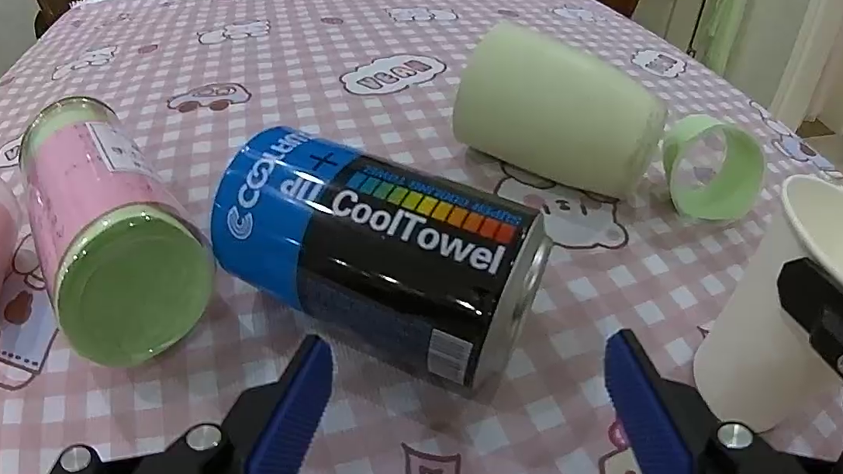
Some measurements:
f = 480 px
Of right or left, which half of the picture lacks the green cap near <136, 274>? Return JSON. -> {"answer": "right"}
If the green cap near <136, 274> were pushed directly away from the centre of the photo, which way would it move in the image, left or right? Return JSON. -> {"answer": "left"}
